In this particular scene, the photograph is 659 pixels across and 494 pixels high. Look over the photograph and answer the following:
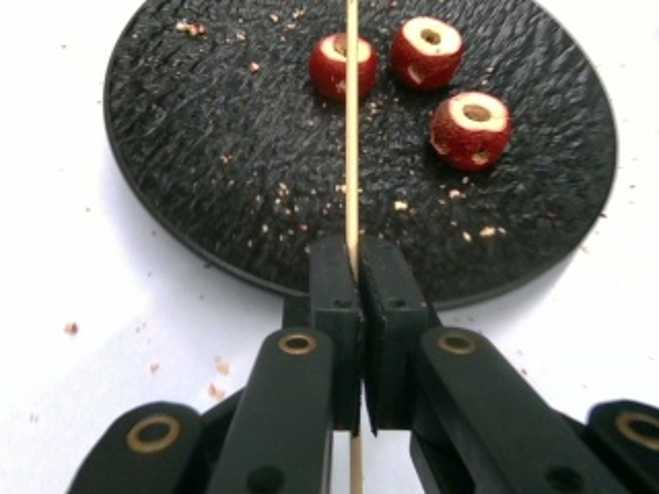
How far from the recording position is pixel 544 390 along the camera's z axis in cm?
15.5

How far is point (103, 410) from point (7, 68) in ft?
0.546

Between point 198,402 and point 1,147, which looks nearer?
point 198,402

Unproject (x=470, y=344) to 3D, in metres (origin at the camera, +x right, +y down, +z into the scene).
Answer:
(0.021, 0.015, 0.067)

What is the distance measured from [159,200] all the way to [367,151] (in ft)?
0.280

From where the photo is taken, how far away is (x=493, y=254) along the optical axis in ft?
0.514

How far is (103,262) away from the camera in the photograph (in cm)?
15.8

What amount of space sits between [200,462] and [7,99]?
20.6 centimetres

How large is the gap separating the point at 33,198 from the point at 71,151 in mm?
25

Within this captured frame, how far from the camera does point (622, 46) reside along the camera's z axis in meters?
0.253

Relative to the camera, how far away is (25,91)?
0.626 ft

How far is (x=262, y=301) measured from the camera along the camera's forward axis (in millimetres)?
158

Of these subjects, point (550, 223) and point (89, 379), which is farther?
point (550, 223)

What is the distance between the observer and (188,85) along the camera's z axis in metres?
0.183

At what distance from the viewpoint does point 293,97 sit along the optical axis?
19.4 cm

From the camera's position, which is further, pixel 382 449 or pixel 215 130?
pixel 215 130

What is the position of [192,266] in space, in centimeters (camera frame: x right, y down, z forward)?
(-5.0, 0.7, 16.1)
